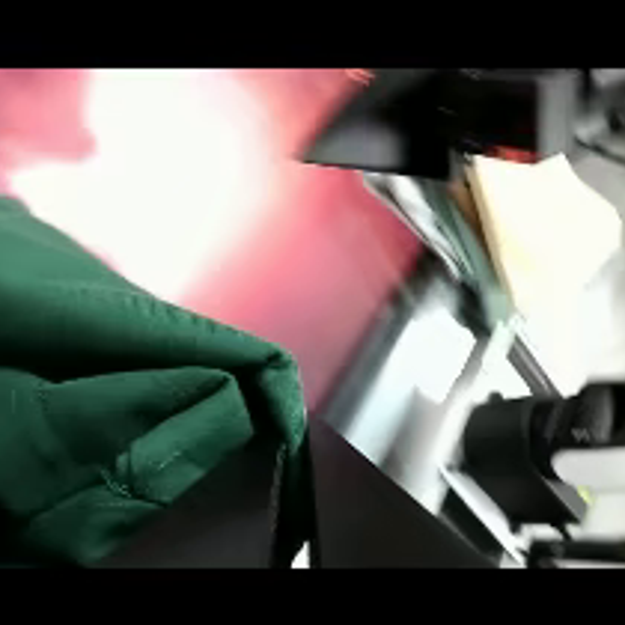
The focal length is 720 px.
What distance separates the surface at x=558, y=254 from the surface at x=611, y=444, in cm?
I'd say 24.4cm.
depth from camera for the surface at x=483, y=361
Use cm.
I'd estimate 77.9cm.
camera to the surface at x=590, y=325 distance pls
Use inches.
About 38.3in.
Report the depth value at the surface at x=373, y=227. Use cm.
Looks like 72.1cm.
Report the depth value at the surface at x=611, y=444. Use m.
Depth: 0.603m.
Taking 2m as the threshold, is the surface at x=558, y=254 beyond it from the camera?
No
